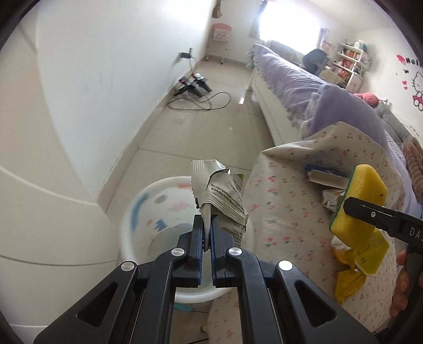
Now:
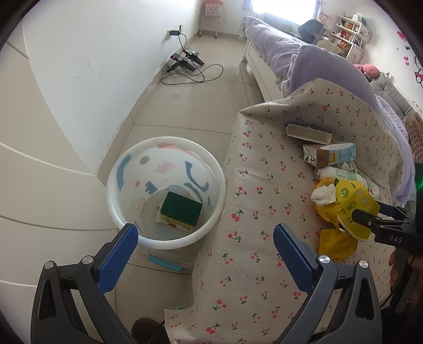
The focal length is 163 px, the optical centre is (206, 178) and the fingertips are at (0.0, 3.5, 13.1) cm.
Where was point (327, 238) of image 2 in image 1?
[343, 279]
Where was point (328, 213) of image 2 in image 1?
[347, 257]
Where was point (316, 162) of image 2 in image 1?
[336, 208]
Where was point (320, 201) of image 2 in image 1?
[339, 246]
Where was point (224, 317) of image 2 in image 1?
out of view
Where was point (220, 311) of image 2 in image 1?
out of view
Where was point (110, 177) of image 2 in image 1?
[124, 219]
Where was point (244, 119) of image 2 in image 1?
[268, 161]
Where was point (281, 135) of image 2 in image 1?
[302, 179]
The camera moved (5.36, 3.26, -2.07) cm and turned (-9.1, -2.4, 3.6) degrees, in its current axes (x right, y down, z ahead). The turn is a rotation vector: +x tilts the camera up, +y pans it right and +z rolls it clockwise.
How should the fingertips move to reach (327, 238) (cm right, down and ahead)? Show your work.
Match in image 1: (343, 279)
Lens distortion: too large to triangulate
Depth by eye ~ 18.6 cm
Right of the camera ~ 18.5 cm
Down from the camera ~ 9.1 cm
From the fingertips = (right, down, depth) - fingertips = (18.5, 9.1, 18.6) - (0.0, 3.5, 13.1) = (18.5, 5.6, 5.5) cm
Between the fingers? no
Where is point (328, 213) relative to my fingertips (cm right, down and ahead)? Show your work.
Match in image 1: (347, 257)
Lens distortion: too large to triangulate
Depth by eye ~ 18.3 cm
Right of the camera ~ 17.7 cm
Down from the camera ~ 5.0 cm
From the fingertips = (right, down, depth) - fingertips = (17.7, 5.0, 18.3) - (0.0, 3.5, 13.1) = (17.7, 1.5, 5.2) cm
Between the fingers? no
